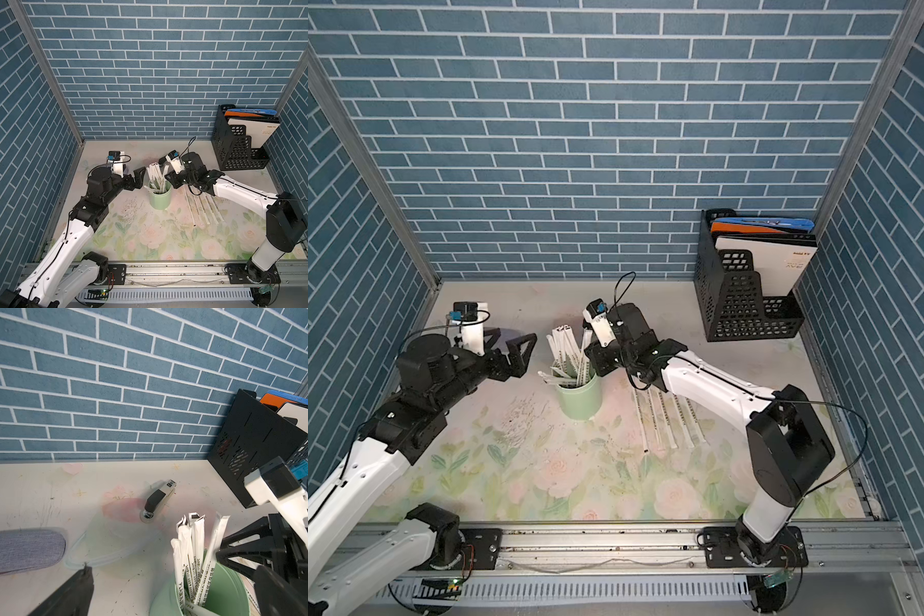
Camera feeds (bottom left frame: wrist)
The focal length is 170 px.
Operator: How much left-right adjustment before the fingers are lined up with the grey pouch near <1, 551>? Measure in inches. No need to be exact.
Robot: Should be 11 in to the left.
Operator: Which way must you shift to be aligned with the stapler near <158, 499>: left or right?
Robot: left
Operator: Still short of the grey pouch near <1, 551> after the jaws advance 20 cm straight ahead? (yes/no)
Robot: no
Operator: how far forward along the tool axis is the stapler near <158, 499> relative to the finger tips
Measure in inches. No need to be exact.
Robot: Approx. 11 in.
